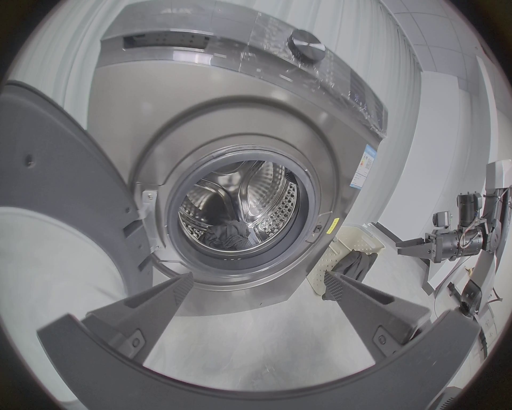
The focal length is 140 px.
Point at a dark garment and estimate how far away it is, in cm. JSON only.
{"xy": [230, 235], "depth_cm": 45.6}
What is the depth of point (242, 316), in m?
0.50
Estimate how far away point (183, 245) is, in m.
0.27
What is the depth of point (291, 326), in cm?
49.3
